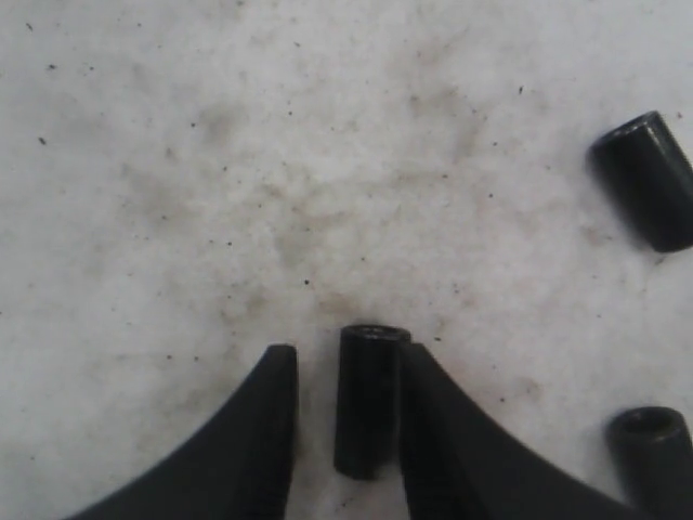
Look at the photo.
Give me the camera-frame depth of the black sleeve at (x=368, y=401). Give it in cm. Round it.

The depth is 12 cm.

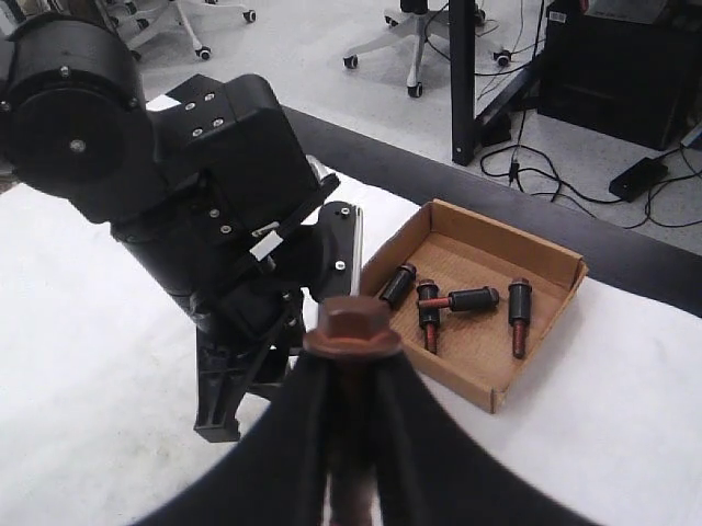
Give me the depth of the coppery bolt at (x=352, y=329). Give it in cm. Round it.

The depth is 11 cm.

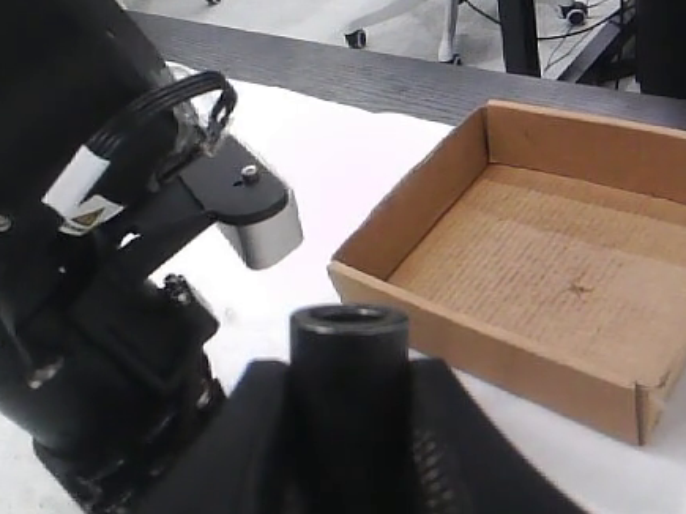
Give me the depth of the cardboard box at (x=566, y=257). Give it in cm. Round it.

The depth is 39 cm.

